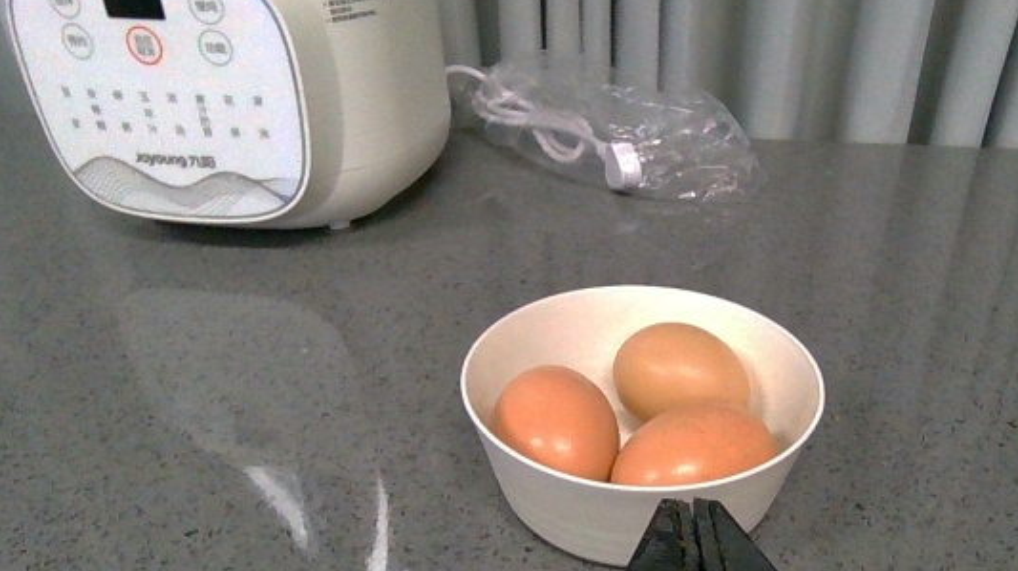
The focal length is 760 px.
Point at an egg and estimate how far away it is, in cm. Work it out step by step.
Position in the image: (671, 365)
Endpoints: (613, 378), (739, 359)
Span in pixels = √((739 − 613)² + (378 − 359)²) = 127 px
True span ≈ 4.7 cm
Depth = focal length × true span ÷ span in pixels = 760 × 4.7 ÷ 127 = 28.1 cm
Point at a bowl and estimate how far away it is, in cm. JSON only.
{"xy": [594, 522], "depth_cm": 22.0}
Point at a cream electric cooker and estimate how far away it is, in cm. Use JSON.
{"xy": [230, 46], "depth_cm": 36.9}
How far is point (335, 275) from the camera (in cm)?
41.4
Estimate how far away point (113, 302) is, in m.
0.384
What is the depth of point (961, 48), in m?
0.626
